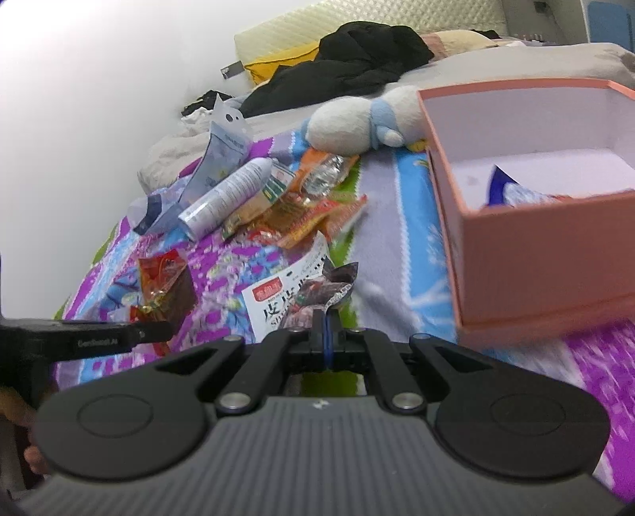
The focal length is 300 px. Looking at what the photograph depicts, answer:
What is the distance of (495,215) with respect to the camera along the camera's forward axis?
11.4cm

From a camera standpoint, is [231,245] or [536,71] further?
[536,71]

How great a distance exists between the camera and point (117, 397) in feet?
0.157

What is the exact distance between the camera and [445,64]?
0.709 metres

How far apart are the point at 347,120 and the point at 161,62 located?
1850 millimetres

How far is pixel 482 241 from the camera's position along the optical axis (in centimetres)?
12.4

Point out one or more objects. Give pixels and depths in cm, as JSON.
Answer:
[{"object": "bed", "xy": [382, 232], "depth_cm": 31.9}, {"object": "pink box", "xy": [528, 258], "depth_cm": 12.1}, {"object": "blue-and-white packet", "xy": [516, 195], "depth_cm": 21.2}]

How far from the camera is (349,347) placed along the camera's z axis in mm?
96

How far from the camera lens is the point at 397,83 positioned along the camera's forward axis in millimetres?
701

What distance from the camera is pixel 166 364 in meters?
0.070

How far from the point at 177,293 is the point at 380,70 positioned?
795 millimetres

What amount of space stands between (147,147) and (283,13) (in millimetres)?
1222

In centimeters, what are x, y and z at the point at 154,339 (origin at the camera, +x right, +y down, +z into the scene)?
(-13.1, 7.3, 19.4)

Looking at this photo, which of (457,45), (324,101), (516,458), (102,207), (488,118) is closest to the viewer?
(516,458)

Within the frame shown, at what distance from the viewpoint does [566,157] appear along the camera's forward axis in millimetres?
304

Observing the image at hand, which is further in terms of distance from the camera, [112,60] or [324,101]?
[112,60]

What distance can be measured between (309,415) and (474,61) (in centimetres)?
91.7

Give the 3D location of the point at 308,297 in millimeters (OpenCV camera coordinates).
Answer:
(-7, 26, 142)
